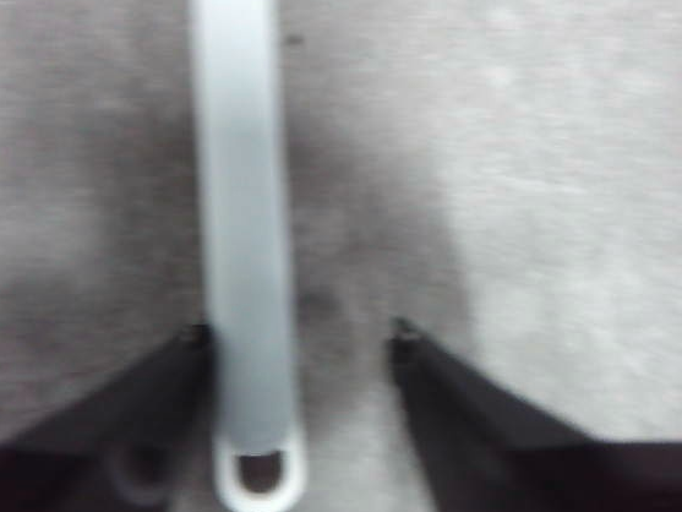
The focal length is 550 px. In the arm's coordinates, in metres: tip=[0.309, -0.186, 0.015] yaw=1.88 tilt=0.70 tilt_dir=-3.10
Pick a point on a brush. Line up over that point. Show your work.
Brush: at (243, 239)
Where the gripper would land: (294, 341)
Error right in the image ≈ -0.014 m
Error up in the image ≈ 0.020 m
Image right, in the arm's axes = (cos(yaw), sin(yaw)) = (cos(1.88), sin(1.88)) = (-0.304, 0.953)
Image up, in the arm's axes = (-sin(yaw), cos(yaw)) = (-0.953, -0.304)
Move = error right × image right + error up × image up = -0.014 × (-0.304, 0.953) + 0.020 × (-0.953, -0.304) = (-0.015, -0.019) m
Goal = tip + move = (0.309, -0.186) + (-0.015, -0.019) = (0.294, -0.205) m
Distance to move = √((-0.015)² + (-0.019)²) = 0.024 m
Lined up to begin with (within 0.02 m)? 0.024 ≥ 0.02, so no
